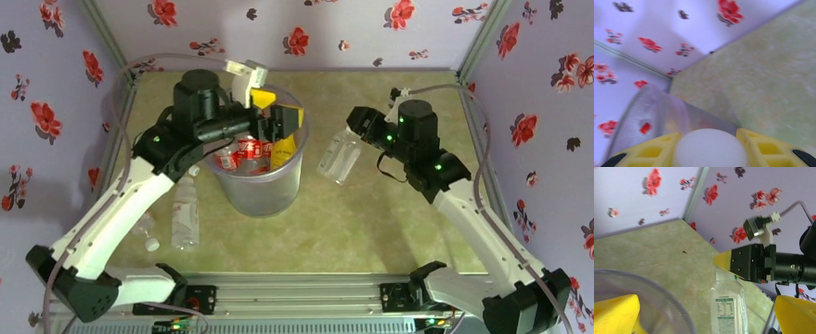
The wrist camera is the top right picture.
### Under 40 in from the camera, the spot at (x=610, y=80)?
Yep.

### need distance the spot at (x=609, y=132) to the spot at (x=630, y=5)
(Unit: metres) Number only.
0.582

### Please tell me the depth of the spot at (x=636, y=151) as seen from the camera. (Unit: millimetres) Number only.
63

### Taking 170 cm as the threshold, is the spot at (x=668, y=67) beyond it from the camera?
Nope.

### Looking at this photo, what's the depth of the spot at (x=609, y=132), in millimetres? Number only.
651

